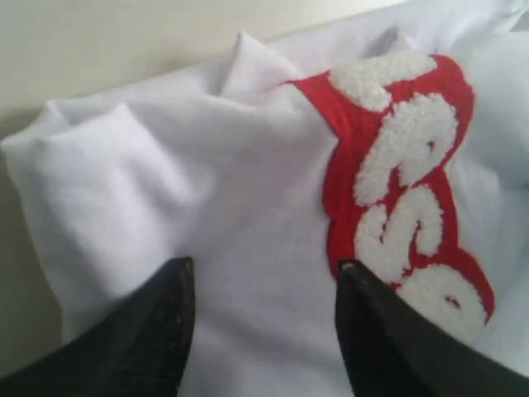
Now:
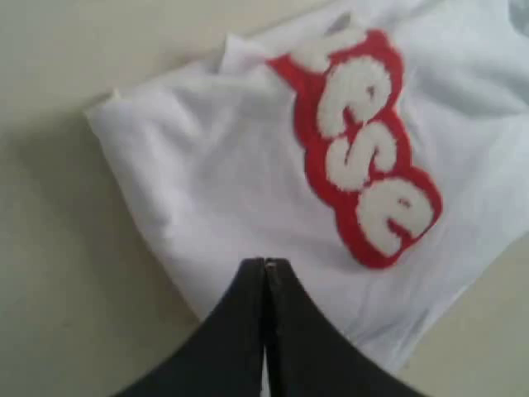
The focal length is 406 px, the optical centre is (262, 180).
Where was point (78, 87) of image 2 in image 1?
out of view
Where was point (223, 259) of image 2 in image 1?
out of view
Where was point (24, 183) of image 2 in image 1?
out of view
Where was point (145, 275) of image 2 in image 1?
out of view
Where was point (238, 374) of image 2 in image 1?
on the gripper
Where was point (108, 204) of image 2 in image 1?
out of view
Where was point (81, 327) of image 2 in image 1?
out of view
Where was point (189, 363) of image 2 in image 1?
on the gripper
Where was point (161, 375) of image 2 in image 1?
on the gripper
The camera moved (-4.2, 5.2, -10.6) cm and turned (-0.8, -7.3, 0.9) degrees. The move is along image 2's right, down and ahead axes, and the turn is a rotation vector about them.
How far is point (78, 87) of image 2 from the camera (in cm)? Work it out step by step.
Match in image 1: out of view, so can't triangulate
Depth by eye ≈ 17.7 cm
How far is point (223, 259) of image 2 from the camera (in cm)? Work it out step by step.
Match in image 1: out of view, so can't triangulate
Depth by eye ≈ 18.7 cm
